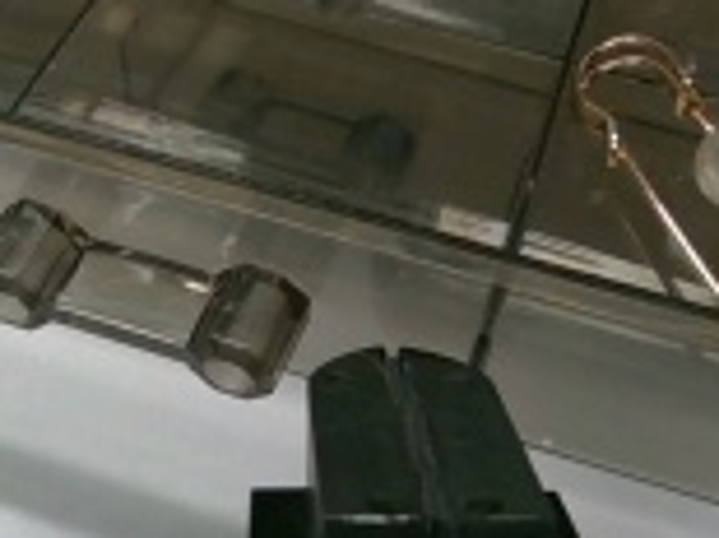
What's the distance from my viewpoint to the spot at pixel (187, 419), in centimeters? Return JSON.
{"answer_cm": 15.1}
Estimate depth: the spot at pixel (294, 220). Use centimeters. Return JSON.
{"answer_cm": 9.2}
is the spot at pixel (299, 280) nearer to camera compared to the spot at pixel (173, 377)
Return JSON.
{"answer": true}
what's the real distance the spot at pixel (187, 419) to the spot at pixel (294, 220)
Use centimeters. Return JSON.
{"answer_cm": 6.8}
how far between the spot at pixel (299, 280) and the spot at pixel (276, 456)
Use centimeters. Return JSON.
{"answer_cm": 5.9}
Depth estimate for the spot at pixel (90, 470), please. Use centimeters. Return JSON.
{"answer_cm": 14.4}
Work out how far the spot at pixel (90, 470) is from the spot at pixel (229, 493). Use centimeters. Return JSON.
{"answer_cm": 2.1}
